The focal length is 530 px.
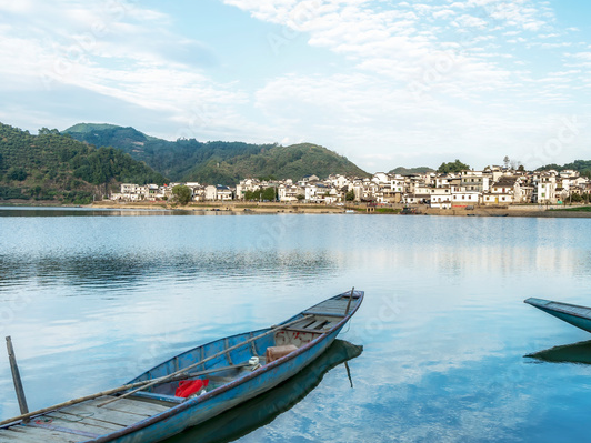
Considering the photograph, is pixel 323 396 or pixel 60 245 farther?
pixel 60 245

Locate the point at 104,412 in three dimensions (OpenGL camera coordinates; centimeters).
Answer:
(-267, -278, -846)

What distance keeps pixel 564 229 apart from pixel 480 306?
154 feet

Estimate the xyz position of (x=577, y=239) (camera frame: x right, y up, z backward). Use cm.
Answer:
(2503, -168, -4390)

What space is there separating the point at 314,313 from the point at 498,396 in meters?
5.77

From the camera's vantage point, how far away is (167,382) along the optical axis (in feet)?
31.4

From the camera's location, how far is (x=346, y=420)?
9400 millimetres

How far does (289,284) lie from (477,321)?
9079mm

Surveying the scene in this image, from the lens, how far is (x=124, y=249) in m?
37.5

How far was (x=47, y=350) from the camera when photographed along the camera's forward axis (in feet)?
47.4

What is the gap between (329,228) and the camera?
201 ft

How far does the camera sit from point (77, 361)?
43.9 feet

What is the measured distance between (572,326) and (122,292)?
16.2 metres

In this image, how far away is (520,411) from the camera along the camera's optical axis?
361 inches

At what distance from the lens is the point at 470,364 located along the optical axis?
11844mm

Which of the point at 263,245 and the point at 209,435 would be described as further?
the point at 263,245

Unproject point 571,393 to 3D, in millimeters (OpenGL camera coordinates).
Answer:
(5501, -3473, -9902)

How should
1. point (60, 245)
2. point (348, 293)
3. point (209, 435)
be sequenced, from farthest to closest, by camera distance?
1. point (60, 245)
2. point (348, 293)
3. point (209, 435)

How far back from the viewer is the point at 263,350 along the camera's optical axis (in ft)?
40.2

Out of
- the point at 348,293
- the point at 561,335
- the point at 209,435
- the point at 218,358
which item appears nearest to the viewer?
the point at 209,435

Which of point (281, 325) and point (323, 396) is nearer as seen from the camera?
point (323, 396)

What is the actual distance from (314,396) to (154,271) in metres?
18.0

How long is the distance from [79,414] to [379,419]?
4.61 m
